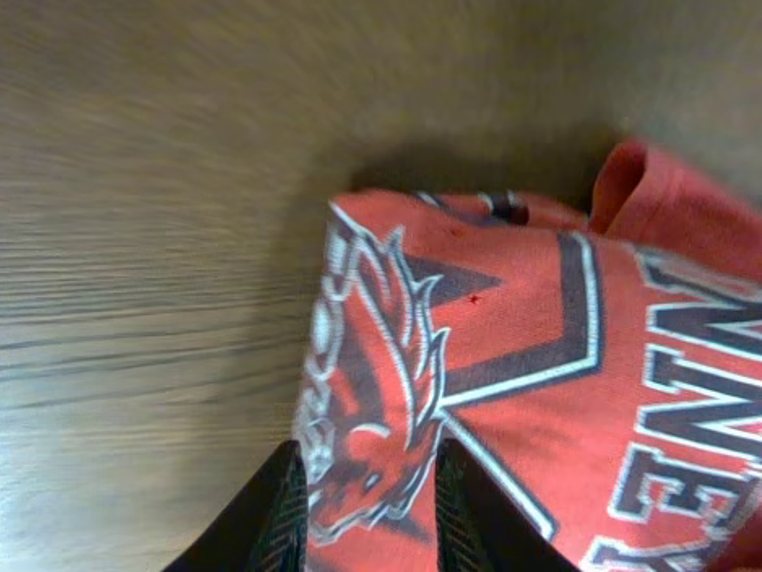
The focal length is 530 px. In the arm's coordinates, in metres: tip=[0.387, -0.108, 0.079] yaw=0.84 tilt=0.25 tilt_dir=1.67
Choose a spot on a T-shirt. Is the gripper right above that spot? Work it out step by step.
T-shirt: at (642, 346)
Spot straight below the gripper: (335, 334)
Gap right in the picture: about 0.081 m
Gap up in the picture: about 0.003 m
Picture right, in the arm's axes = (cos(yaw), sin(yaw)) = (cos(0.84), sin(0.84)) = (0.667, 0.745)
Picture up, in the arm's axes = (-sin(yaw), cos(yaw)) = (-0.745, 0.667)
Move = gap right * picture right + gap up * picture up = 0.081 * (0.667, 0.745) + 0.003 * (-0.745, 0.667) = (0.052, 0.062) m
Target = tip + move = (0.387, -0.108) + (0.052, 0.062) = (0.439, -0.046) m
Distance to move = sqrt(0.052^2 + 0.062^2) = 0.081 m
Lined up (within 0.02 m)? 0.081 >= 0.02, so no
